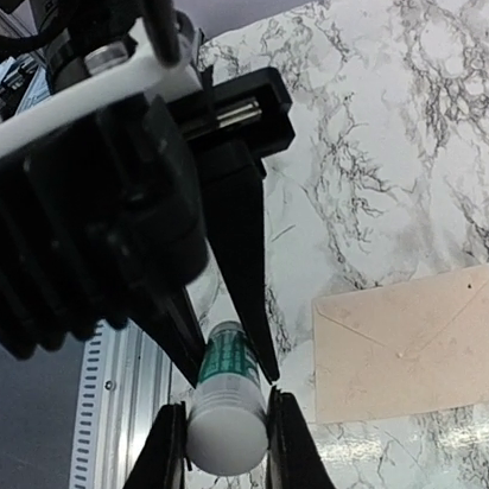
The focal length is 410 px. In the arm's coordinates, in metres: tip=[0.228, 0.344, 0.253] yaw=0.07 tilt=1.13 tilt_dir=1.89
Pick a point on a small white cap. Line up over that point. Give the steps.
Small white cap: at (228, 443)
Going straight down, the gripper lands at: (214, 422)
Error right in the picture: about 0.007 m
Error up in the picture: about -0.005 m
Picture right, in the arm's axes = (cos(yaw), sin(yaw)) = (cos(0.07), sin(0.07)) = (0.998, 0.070)
Picture up, in the arm's axes = (-sin(yaw), cos(yaw)) = (-0.070, 0.998)
Move = error right * picture right + error up * picture up = 0.007 * (0.998, 0.070) + (-0.005) * (-0.070, 0.998) = (0.007, -0.005) m
Target = tip + move = (0.228, 0.344) + (0.007, -0.005) = (0.235, 0.339) m
Distance to move = sqrt(0.007^2 + (-0.005)^2) = 0.009 m
Lined up before the move (within 0.02 m)? 0.009 < 0.02, so yes
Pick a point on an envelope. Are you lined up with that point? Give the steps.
Envelope: at (416, 347)
Going straight down, the gripper lands at: (214, 422)
Error right in the picture: about 0.056 m
Error up in the picture: about 0.065 m
Picture right, in the arm's axes = (cos(yaw), sin(yaw)) = (cos(0.07), sin(0.07)) = (0.998, 0.070)
Picture up, in the arm's axes = (-sin(yaw), cos(yaw)) = (-0.070, 0.998)
Move = error right * picture right + error up * picture up = 0.056 * (0.998, 0.070) + 0.065 * (-0.070, 0.998) = (0.051, 0.069) m
Target = tip + move = (0.228, 0.344) + (0.051, 0.069) = (0.279, 0.413) m
Distance to move = sqrt(0.051^2 + 0.069^2) = 0.086 m
Lined up (within 0.02 m)? 0.086 >= 0.02, so no
